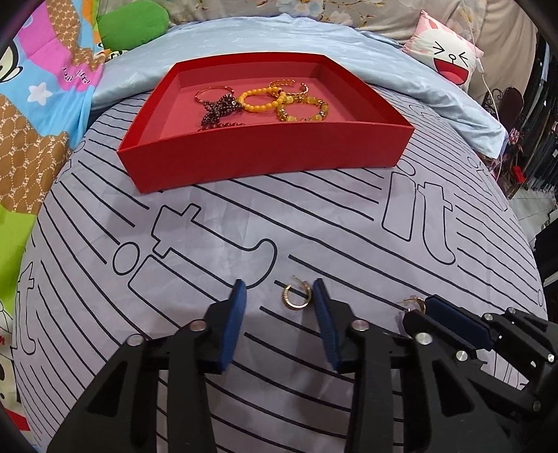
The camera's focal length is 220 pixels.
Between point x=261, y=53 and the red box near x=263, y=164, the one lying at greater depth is point x=261, y=53.
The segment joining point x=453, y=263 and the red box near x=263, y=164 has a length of 18cm.
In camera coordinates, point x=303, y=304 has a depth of 12cm.
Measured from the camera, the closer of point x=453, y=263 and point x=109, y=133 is point x=453, y=263.
